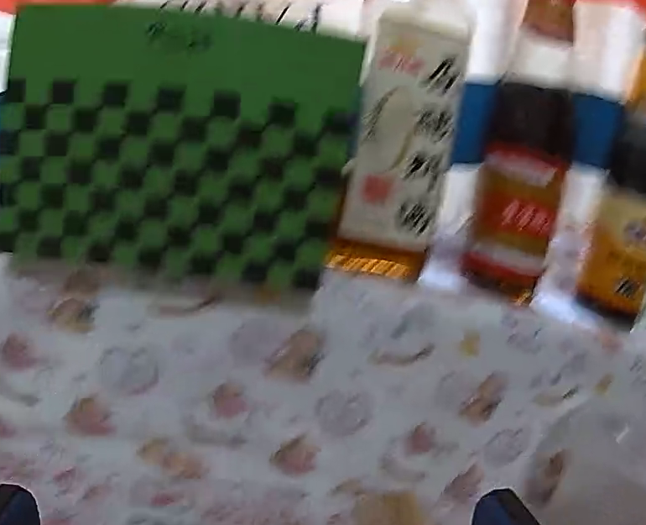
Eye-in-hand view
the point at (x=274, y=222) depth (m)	0.250
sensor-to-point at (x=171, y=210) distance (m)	0.240
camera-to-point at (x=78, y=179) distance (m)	0.227
